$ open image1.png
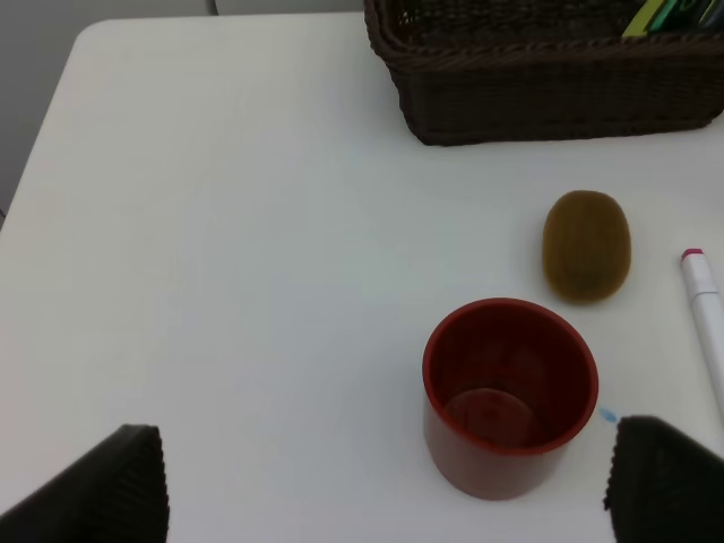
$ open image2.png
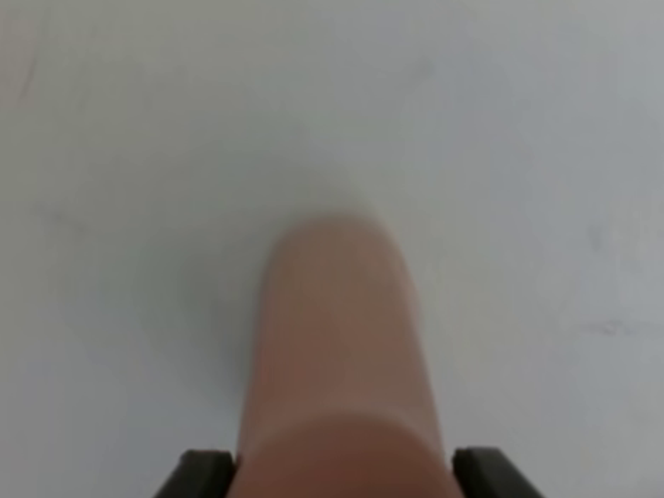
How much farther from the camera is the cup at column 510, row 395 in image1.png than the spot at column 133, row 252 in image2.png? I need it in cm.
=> 23.7 cm
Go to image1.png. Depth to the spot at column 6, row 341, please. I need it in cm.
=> 45.0 cm
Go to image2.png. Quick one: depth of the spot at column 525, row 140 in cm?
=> 15.9 cm
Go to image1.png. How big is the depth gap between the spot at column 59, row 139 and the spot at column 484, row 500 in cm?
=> 17.4 cm
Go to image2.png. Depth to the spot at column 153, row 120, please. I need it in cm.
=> 16.3 cm
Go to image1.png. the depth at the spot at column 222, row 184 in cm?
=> 52.8 cm
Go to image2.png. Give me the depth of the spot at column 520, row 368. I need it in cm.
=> 17.1 cm
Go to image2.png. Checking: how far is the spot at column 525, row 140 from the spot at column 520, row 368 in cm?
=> 4.5 cm
